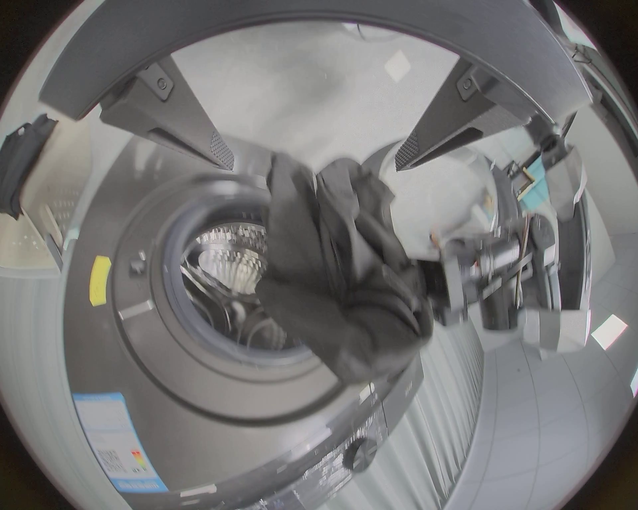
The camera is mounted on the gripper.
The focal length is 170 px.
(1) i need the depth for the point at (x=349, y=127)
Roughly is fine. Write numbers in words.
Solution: Five hundred seventy-three millimetres
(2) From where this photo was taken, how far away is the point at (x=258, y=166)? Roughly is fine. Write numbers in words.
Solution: Four hundred six millimetres
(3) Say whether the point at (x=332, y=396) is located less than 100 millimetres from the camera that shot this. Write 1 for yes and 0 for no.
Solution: 0
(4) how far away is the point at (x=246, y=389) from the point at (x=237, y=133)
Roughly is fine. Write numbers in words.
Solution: Six hundred thirty-four millimetres
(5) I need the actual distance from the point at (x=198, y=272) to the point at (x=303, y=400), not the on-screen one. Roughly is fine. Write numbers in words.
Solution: Four hundred sixty-five millimetres
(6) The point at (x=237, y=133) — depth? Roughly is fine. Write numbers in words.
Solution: Four hundred forty-three millimetres
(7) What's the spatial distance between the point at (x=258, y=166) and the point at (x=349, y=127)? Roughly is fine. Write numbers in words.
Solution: Four hundred twenty-two millimetres
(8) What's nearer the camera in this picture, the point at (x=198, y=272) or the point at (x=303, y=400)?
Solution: The point at (x=303, y=400)
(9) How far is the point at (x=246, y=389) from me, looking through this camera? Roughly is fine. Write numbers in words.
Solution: One hundred fifty-seven millimetres
